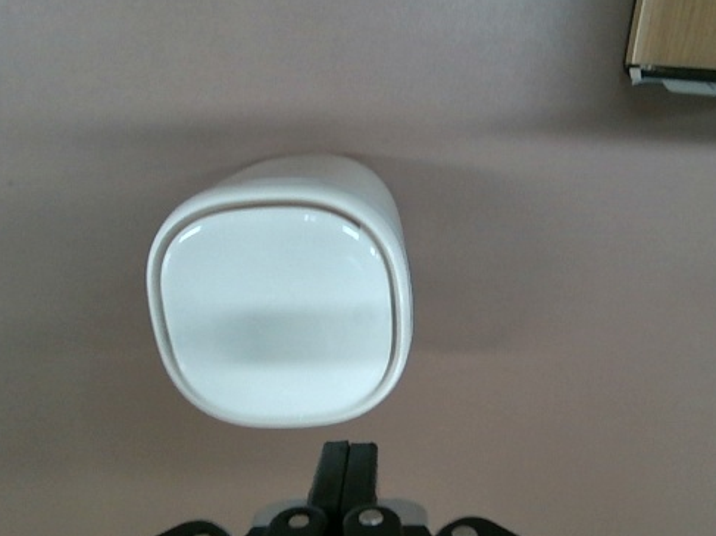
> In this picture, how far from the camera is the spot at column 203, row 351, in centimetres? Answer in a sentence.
Seen from the camera, the spot at column 203, row 351 lies at a depth of 29.8 centimetres.
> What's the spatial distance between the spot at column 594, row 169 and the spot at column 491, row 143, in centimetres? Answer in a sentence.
The estimated distance from the spot at column 491, row 143 to the spot at column 594, row 169 is 7.4 centimetres.
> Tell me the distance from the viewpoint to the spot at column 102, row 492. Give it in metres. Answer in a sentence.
The spot at column 102, row 492 appears at a camera distance of 0.517 metres.
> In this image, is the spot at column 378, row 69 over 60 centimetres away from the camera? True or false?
false
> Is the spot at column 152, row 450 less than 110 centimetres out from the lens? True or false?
true
